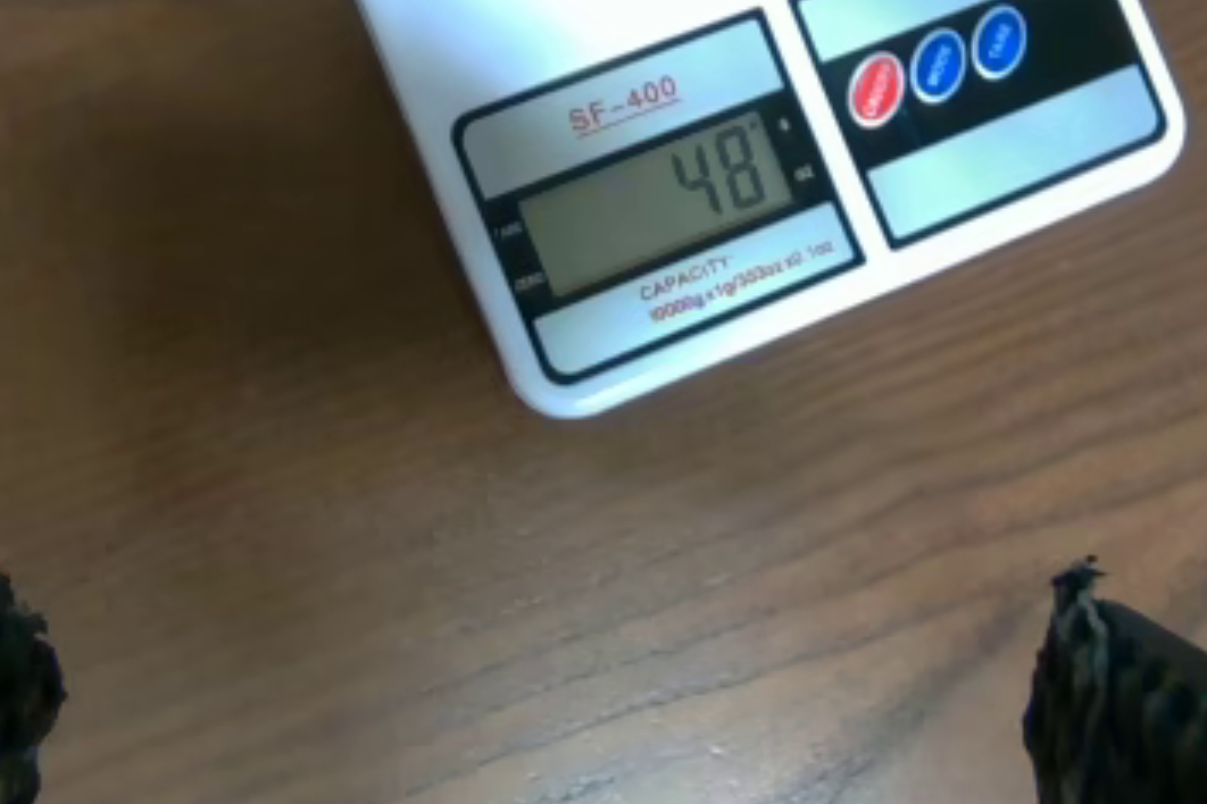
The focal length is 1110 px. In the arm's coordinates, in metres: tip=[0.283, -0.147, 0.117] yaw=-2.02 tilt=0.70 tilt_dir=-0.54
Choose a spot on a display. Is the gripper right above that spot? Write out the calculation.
Display: pixel (697, 185)
Where the gripper would land: (497, 593)
Error right in the image ~ 0.037 m
Error up in the image ~ 0.078 m
Image right, in the arm's axes = (cos(yaw), sin(yaw)) = (cos(-2.02), sin(-2.02)) = (-0.434, -0.901)
Image up, in the arm's axes = (-sin(yaw), cos(yaw)) = (0.901, -0.434)
Move = error right * image right + error up * image up = 0.037 * (-0.434, -0.901) + 0.078 * (0.901, -0.434) = (0.054, -0.067) m
Target = tip + move = (0.283, -0.147) + (0.054, -0.067) = (0.337, -0.214) m
Length of the move = sqrt(0.054**2 + (-0.067)**2) = 0.086 m
Lined up (within 0.02 m)? 0.086 >= 0.02, so no
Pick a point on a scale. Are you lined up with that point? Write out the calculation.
Scale: pixel (782, 69)
Where the gripper would land: (497, 593)
Error right in the image ~ 0.054 m
Error up in the image ~ 0.102 m
Image right, in the arm's axes = (cos(yaw), sin(yaw)) = (cos(-2.02), sin(-2.02)) = (-0.434, -0.901)
Image up, in the arm's axes = (-sin(yaw), cos(yaw)) = (0.901, -0.434)
Move = error right * image right + error up * image up = 0.054 * (-0.434, -0.901) + 0.102 * (0.901, -0.434) = (0.068, -0.093) m
Target = tip + move = (0.283, -0.147) + (0.068, -0.093) = (0.351, -0.240) m
Length of the move = sqrt(0.068**2 + (-0.093)**2) = 0.115 m
Lined up (within 0.02 m)? 0.115 >= 0.02, so no
